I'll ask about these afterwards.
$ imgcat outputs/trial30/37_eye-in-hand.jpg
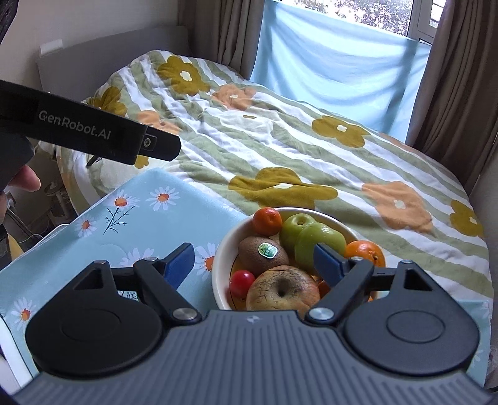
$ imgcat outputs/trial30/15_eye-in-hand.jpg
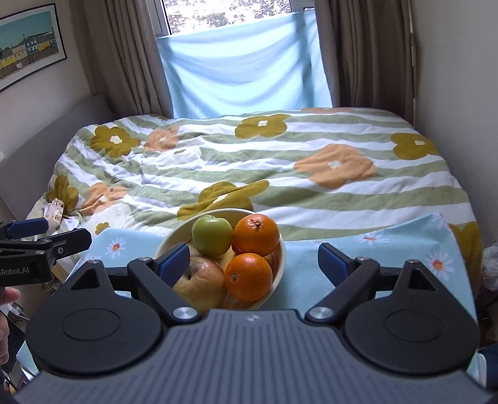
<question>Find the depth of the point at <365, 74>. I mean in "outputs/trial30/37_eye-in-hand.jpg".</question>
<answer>1173 millimetres</answer>
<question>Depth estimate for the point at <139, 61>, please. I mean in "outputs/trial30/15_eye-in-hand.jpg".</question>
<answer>1272 millimetres</answer>
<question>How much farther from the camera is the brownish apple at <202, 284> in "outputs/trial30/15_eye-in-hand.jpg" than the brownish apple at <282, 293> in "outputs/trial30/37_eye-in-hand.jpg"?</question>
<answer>47 millimetres</answer>
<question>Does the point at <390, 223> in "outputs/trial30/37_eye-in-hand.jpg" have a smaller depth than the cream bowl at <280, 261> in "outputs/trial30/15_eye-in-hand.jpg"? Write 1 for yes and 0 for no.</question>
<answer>0</answer>
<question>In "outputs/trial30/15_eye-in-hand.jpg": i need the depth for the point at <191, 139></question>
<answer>1137 millimetres</answer>
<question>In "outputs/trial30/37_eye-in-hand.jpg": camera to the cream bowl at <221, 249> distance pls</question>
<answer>257 millimetres</answer>
